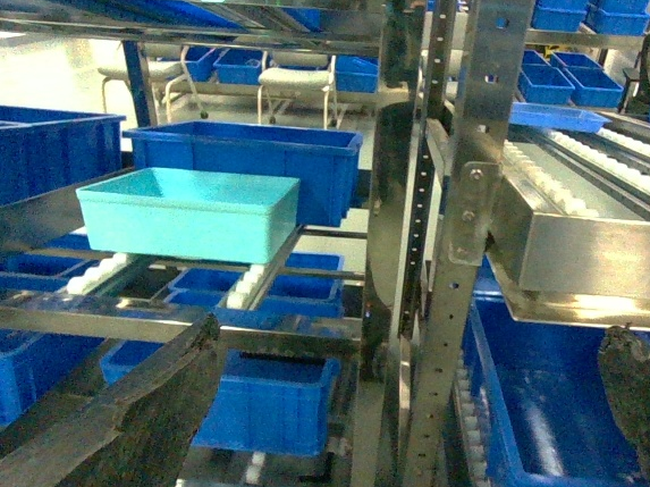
Relative to the gripper, the steel post at (477, 173) is on the right.
Looking through the camera, the steel post at (477, 173) is about 487 mm away.
